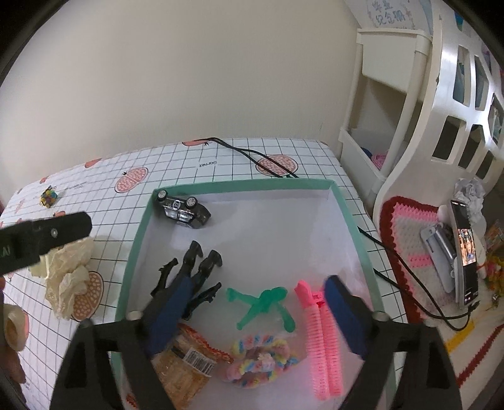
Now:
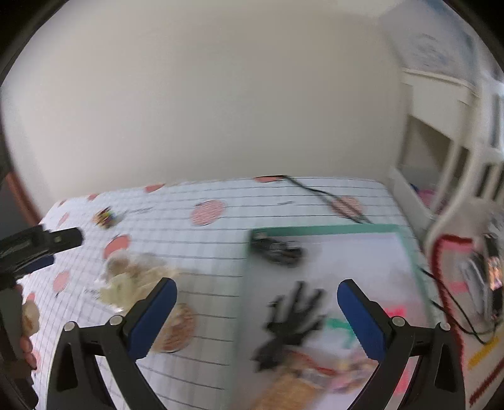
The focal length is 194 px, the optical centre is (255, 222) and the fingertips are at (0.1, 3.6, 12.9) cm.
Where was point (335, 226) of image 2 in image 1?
[248, 180]
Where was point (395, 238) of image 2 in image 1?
[329, 197]
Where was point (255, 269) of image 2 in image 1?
[158, 231]
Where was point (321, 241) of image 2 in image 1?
[235, 199]
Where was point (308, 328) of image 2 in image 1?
[197, 297]
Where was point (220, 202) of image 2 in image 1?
[144, 168]
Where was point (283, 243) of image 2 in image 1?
[184, 201]
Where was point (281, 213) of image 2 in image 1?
[199, 174]
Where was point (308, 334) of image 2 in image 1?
[201, 305]
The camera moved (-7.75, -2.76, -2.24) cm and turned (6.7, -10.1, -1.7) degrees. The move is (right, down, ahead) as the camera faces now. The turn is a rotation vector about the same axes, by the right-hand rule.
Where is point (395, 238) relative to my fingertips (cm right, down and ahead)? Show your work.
Match in image 1: (329, 197)
Lens distortion: too large to triangulate
Depth: about 23.9 cm
Right of the camera: about 21.3 cm
Down from the camera: about 2.5 cm
From the fingertips = (right, down, depth) - fingertips = (21.3, 2.5, 23.9) - (0.1, 3.6, 12.9) = (21.2, -1.1, 11.0) cm
Is that point where the fingertips would close? no
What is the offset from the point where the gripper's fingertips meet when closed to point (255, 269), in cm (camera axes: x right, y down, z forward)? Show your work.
Match in image 1: (158, 231)
Lens distortion: too large to triangulate
Depth: about 25.0 cm
Right of the camera = (x - centre x) * depth / focal length = (255 - 255) * 25.0 / 194 = 0.0 cm
Down from the camera = (y - centre y) * depth / focal length = (269 - 222) * 25.0 / 194 = 6.1 cm
From the fingertips = (right, down, depth) - fingertips = (0.0, 6.1, 25.0) - (0.1, 3.6, 12.9) = (-0.1, 2.5, 12.1) cm
Is that point where the fingertips would close? no
